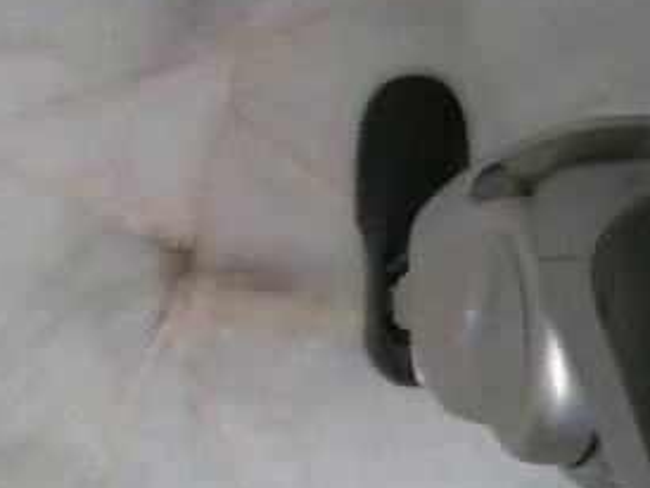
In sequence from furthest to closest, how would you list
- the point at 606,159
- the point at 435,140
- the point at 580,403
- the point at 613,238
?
the point at 435,140, the point at 606,159, the point at 580,403, the point at 613,238

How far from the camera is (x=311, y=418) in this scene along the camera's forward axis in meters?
0.621

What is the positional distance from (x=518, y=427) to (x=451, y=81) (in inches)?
14.40

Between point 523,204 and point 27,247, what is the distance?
411 mm

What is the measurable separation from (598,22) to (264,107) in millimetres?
205

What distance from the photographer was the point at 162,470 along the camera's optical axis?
625 mm

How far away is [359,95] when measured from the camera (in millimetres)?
588

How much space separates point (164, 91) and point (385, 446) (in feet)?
0.862

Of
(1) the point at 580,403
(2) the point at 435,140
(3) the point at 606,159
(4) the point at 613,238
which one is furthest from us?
(2) the point at 435,140

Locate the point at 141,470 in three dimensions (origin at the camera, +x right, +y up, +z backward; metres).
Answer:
(-0.119, -0.146, -0.625)

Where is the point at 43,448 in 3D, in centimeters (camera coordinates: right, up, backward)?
(-18.3, -13.4, -62.1)

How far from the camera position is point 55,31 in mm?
577

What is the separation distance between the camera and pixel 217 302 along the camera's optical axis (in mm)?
607

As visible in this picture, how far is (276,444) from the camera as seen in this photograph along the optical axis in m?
0.623

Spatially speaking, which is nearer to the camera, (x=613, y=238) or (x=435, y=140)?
(x=613, y=238)

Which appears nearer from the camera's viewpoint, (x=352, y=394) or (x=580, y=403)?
(x=580, y=403)

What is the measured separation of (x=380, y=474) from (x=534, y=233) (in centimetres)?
40.7

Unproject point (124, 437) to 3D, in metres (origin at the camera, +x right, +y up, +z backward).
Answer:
(-0.130, -0.125, -0.621)

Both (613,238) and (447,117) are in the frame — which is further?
(447,117)

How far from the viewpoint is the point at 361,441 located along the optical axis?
2.046 ft

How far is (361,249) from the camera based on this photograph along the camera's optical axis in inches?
23.60

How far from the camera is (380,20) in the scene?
582 mm

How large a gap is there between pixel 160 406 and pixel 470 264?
0.375 m
